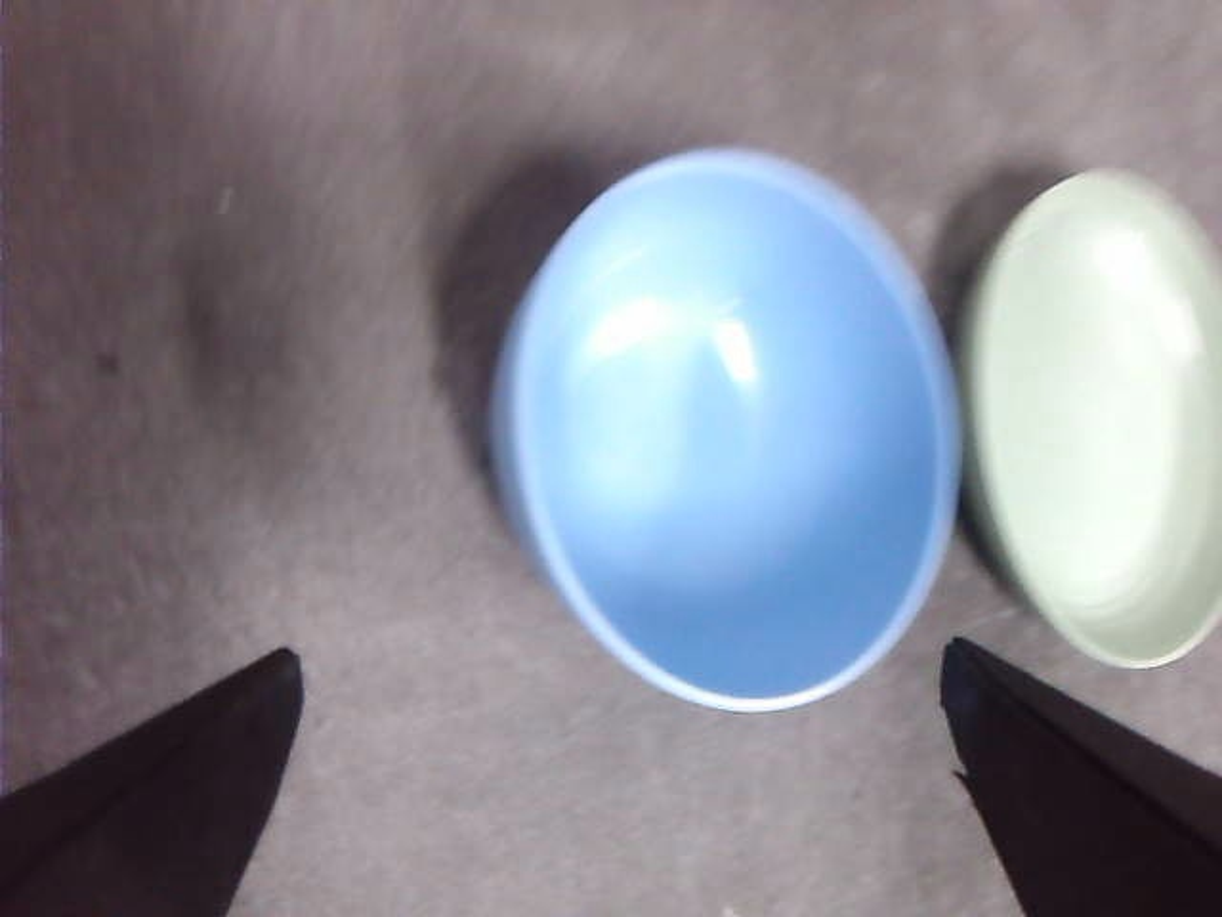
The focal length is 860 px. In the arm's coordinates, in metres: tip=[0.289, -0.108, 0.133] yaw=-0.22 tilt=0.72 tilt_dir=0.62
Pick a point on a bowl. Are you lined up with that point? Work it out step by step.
Bowl: pixel (736, 430)
Where the gripper would land if lowered straight down: (405, 637)
Offset right in the picture ≈ 0.098 m
Offset up in the picture ≈ 0.061 m
Picture right, in the arm's axes = (cos(yaw), sin(yaw)) = (cos(-0.22), sin(-0.22)) = (0.976, -0.218)
Picture up, in the arm's axes = (-sin(yaw), cos(yaw)) = (0.218, 0.976)
Move = offset right × picture right + offset up × picture up = 0.098 × (0.976, -0.218) + 0.061 × (0.218, 0.976) = (0.109, 0.038) m
Target = tip + move = (0.289, -0.108) + (0.109, 0.038) = (0.398, -0.070) m
Distance to move = √(0.109² + 0.038²) = 0.115 m
Lined up (within 0.02 m)? 0.115 ≥ 0.02, so no
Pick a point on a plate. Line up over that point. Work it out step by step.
Plate: pixel (1098, 409)
Where the gripper would land if lowered straight down: (405, 637)
Offset right in the picture ≈ 0.299 m
Offset up in the picture ≈ 0.088 m
Picture right, in the arm's axes = (cos(yaw), sin(yaw)) = (cos(-0.22), sin(-0.22)) = (0.976, -0.218)
Picture up, in the arm's axes = (-sin(yaw), cos(yaw)) = (0.218, 0.976)
Move = offset right × picture right + offset up × picture up = 0.299 × (0.976, -0.218) + 0.088 × (0.218, 0.976) = (0.311, 0.021) m
Target = tip + move = (0.289, -0.108) + (0.311, 0.021) = (0.600, -0.087) m
Distance to move = √(0.311² + 0.021²) = 0.312 m
Already lined up (within 0.02 m)? 0.312 ≥ 0.02, so no
